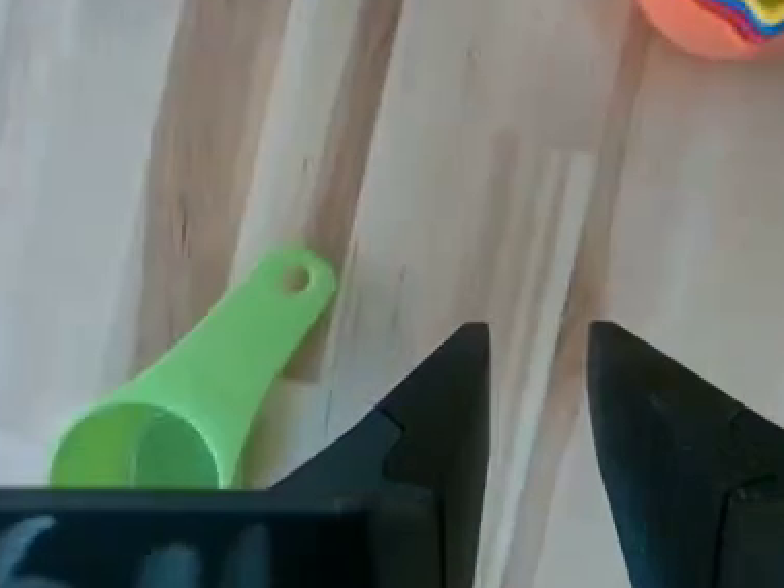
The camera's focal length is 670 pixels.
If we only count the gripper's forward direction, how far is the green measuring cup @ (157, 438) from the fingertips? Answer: About 12.3 cm.
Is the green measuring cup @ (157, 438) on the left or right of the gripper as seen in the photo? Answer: Left.
